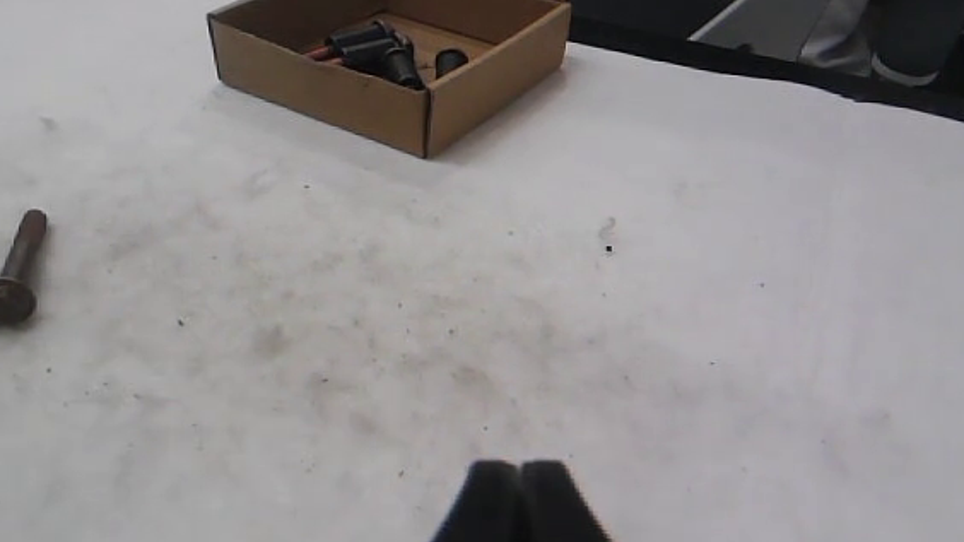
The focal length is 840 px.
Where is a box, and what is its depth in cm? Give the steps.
Pixel: (486, 79)
Endpoints: (231, 5), (529, 88)
Size in pixels = sqrt((529 - 231)^2 + (88 - 5)^2) = 309 px
True size: about 17.8 cm
Distance from the camera = focal length * true size / size in pixels = 840 * 17.8 / 309 = 48.4 cm
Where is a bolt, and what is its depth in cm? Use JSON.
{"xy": [12, 264], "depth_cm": 33.9}
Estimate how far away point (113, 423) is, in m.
0.29
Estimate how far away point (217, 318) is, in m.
0.34
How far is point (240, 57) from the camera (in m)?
0.47
